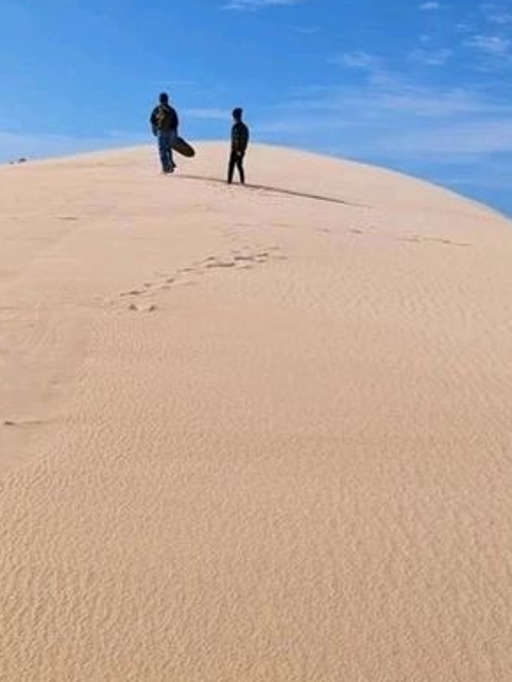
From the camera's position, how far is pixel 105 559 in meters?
3.75

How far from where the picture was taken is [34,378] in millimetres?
6026

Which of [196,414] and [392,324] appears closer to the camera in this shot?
[196,414]

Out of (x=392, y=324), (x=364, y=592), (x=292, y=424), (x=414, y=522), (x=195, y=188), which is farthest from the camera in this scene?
(x=195, y=188)

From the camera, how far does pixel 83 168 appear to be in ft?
72.7

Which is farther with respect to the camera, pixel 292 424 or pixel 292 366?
pixel 292 366

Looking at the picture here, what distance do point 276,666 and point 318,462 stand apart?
188cm

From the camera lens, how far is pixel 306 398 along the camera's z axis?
601 centimetres

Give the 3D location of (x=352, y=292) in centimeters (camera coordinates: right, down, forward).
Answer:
(87, -45, 977)

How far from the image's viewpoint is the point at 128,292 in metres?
8.81

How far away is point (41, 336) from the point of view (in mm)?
7045

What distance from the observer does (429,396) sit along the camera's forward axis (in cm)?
644

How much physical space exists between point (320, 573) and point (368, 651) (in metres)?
0.53

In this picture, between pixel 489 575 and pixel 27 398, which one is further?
pixel 27 398

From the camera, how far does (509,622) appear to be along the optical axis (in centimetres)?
354

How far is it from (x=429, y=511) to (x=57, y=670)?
195 cm

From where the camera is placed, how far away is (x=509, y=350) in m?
8.09

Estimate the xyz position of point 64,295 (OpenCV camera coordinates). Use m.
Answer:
(-1.55, -0.36, 8.47)

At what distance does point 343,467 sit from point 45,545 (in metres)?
1.60

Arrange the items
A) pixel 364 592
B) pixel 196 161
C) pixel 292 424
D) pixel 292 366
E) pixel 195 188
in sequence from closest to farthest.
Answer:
pixel 364 592 → pixel 292 424 → pixel 292 366 → pixel 195 188 → pixel 196 161

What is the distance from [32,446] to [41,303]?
3.38m

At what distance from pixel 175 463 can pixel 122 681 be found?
1.82 metres

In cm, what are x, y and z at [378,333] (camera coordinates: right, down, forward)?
(93, -7, 824)
